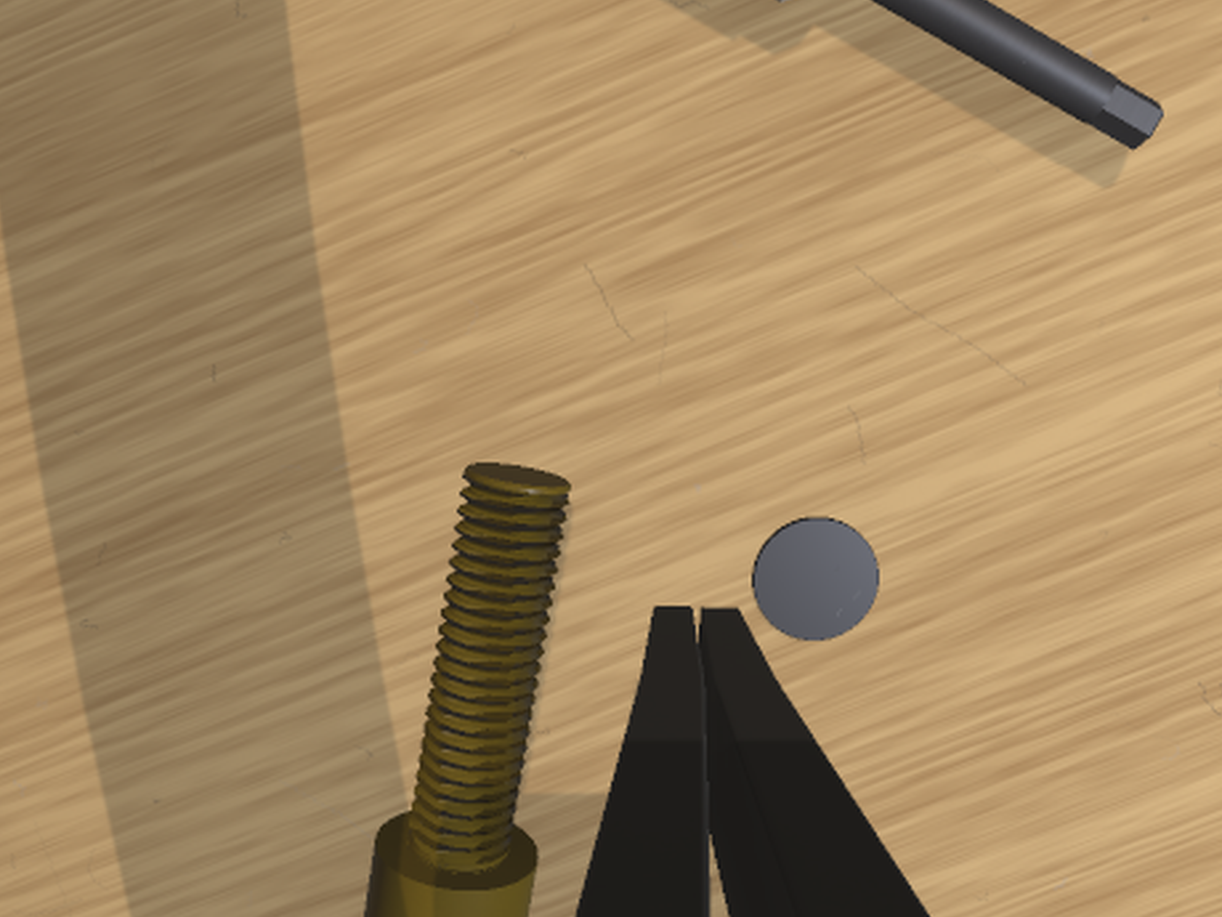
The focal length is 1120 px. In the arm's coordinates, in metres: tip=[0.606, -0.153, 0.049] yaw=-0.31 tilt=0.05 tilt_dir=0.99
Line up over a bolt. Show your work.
Bolt: pixel (474, 740)
Going straight down, the gripper lands at: (668, 549)
Error right in the image ~ -0.035 m
Error up in the image ~ -0.030 m
Image right, in the arm's axes = (cos(yaw), sin(yaw)) = (cos(-0.31), sin(-0.31)) = (0.952, -0.305)
Image up, in the arm's axes = (-sin(yaw), cos(yaw)) = (0.305, 0.952)
Move = error right * image right + error up * image up = -0.035 * (0.952, -0.305) + (-0.030) * (0.305, 0.952) = (-0.042, -0.018) m
Target = tip + move = (0.606, -0.153) + (-0.042, -0.018) = (0.564, -0.171) m
Length of the move = sqrt((-0.042)**2 + (-0.018)**2) = 0.046 m
Already lined up (within 0.02 m)? 0.046 >= 0.02, so no
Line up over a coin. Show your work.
Coin: pixel (814, 578)
Going straight down, the gripper lands at: (668, 549)
Error right in the image ~ 0.029 m
Error up in the image ~ -0.005 m
Image right, in the arm's axes = (cos(yaw), sin(yaw)) = (cos(-0.31), sin(-0.31)) = (0.952, -0.305)
Image up, in the arm's axes = (-sin(yaw), cos(yaw)) = (0.305, 0.952)
Move = error right * image right + error up * image up = 0.029 * (0.952, -0.305) + (-0.005) * (0.305, 0.952) = (0.026, -0.014) m
Target = tip + move = (0.606, -0.153) + (0.026, -0.014) = (0.632, -0.167) m
Length of the move = sqrt(0.026**2 + (-0.014)**2) = 0.030 m
Already lined up (within 0.02 m)? 0.030 >= 0.02, so no
